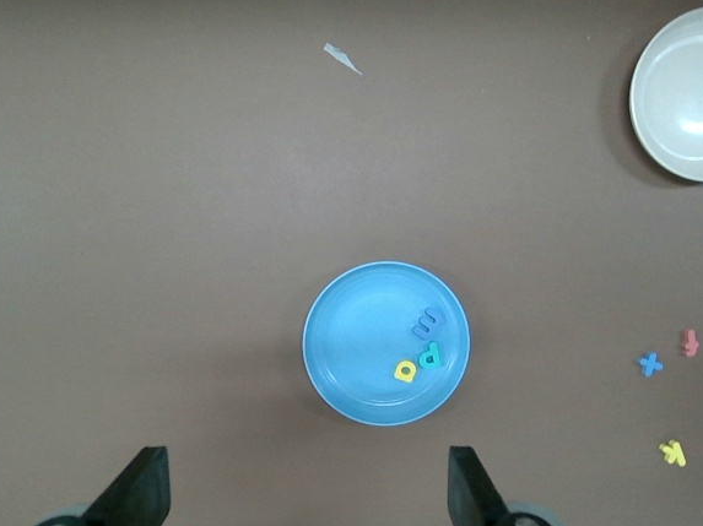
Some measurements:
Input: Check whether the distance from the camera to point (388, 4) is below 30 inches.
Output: yes
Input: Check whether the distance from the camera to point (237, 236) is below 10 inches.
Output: no
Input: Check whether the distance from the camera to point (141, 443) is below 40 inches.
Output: yes
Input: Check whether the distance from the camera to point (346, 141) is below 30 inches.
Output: yes
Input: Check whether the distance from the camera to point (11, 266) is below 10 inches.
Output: no
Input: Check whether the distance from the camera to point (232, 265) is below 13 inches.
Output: no
